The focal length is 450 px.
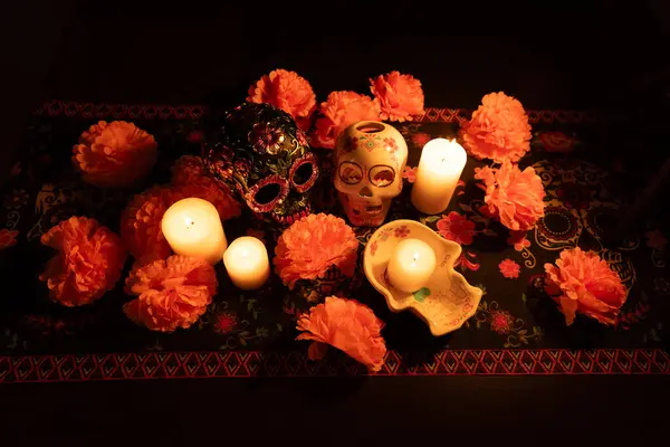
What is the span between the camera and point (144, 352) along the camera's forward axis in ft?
2.58

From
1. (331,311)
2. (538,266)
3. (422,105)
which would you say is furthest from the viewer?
(422,105)

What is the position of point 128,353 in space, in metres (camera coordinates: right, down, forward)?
(-0.36, 0.22, 0.78)

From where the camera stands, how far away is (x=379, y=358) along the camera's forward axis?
2.35 ft

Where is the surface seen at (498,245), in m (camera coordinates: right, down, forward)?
(0.33, 0.04, 0.91)

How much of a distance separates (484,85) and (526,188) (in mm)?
410

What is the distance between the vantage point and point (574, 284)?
31.2 inches

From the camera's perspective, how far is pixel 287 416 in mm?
740

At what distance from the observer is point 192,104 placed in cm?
109

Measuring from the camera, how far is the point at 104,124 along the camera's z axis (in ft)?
2.99

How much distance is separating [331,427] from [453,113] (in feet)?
2.43

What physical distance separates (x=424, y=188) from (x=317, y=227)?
235 millimetres

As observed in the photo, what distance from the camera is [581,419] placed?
0.75 meters

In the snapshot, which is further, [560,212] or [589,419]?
[560,212]

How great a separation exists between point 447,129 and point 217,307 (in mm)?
643

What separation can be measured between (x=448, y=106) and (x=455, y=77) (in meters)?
0.13

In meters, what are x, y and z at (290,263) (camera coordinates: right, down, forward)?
(-0.08, 0.07, 0.79)

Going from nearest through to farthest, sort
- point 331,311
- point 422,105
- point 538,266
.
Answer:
1. point 331,311
2. point 538,266
3. point 422,105

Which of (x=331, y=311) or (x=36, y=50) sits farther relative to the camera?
(x=36, y=50)

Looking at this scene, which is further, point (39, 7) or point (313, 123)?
point (39, 7)

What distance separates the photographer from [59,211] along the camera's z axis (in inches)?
36.1

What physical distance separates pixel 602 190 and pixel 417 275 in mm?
522

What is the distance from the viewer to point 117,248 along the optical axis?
0.82 metres
